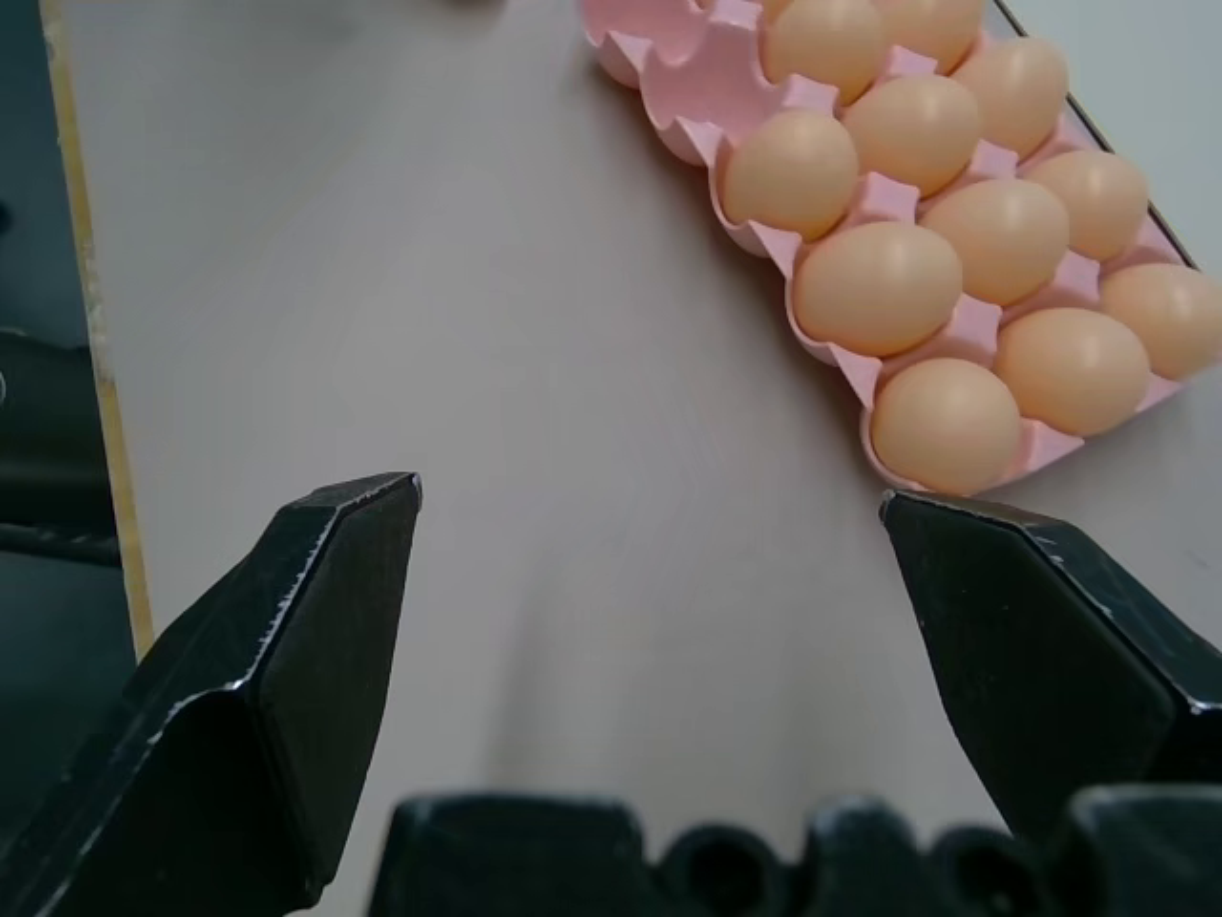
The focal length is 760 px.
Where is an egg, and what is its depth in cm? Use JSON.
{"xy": [944, 425], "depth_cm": 20.2}
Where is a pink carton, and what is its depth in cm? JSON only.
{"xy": [690, 56], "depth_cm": 26.3}
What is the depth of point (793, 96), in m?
0.25
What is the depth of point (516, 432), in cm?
22.1
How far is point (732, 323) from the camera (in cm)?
25.1
